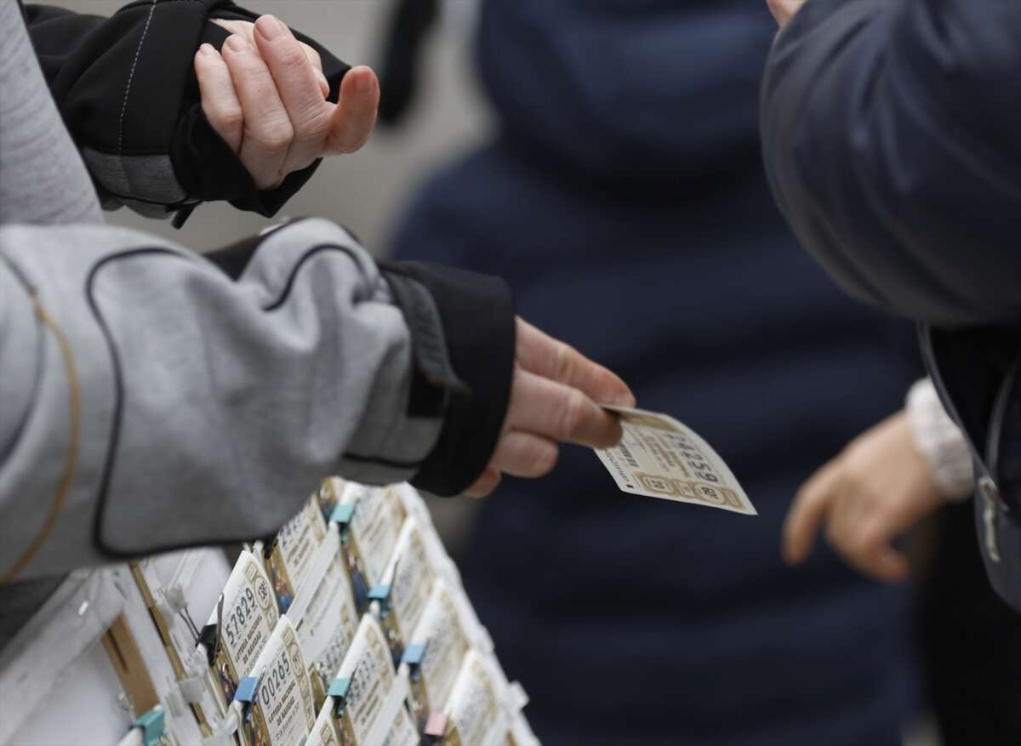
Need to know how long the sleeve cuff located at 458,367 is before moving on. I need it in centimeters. 9.8
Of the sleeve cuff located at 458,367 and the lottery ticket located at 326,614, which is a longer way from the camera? lottery ticket
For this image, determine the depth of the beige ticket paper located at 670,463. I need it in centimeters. 101.0
